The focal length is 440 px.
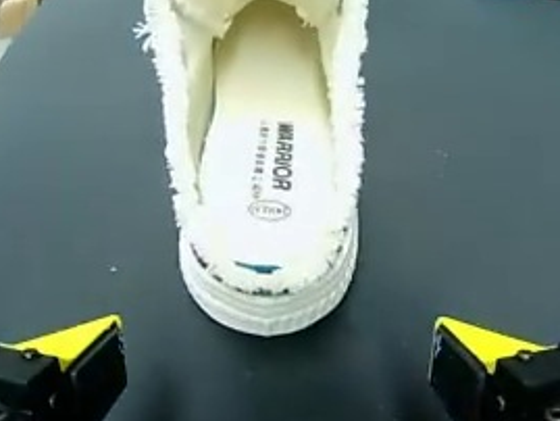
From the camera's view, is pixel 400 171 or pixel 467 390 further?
pixel 400 171

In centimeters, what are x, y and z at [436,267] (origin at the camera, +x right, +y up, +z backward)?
(7.5, -2.9, -20.0)

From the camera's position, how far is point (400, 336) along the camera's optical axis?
0.591 ft

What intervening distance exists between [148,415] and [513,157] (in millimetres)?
243

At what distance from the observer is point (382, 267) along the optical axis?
20.2cm

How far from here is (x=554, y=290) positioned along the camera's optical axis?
0.19 metres

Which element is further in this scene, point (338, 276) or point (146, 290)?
point (146, 290)

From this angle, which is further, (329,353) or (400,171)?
(400,171)

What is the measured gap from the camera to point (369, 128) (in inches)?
10.26

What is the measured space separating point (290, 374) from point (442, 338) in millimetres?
87

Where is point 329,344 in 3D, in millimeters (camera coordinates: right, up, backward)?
(21, -57, -180)

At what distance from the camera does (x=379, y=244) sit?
0.21 meters

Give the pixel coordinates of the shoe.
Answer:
(257, 113)

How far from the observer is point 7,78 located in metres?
0.31

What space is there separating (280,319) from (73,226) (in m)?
0.12

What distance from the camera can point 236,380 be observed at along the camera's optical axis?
0.17 m

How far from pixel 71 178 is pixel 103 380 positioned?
178 mm

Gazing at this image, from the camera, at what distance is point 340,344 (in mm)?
180
